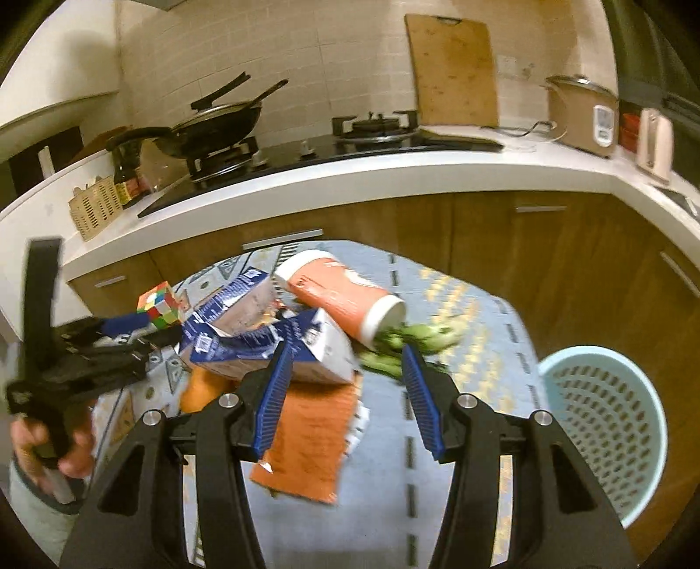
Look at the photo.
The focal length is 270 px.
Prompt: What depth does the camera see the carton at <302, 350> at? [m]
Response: 0.162 metres

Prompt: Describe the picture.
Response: A gripper with blue-padded jaws faces a kitchen table holding packaging, an orange and white container and some greens, with a white counter, stove and pan behind.

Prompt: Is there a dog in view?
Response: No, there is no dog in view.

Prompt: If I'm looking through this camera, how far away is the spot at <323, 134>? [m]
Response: 0.830 metres

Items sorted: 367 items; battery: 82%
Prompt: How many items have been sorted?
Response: 367 items have been sorted.

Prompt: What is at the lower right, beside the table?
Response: It is a pale blue plastic basket with holes in it.

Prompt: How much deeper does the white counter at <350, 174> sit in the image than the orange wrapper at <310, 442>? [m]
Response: 0.213 metres

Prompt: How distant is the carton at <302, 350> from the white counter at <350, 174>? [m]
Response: 0.296 metres

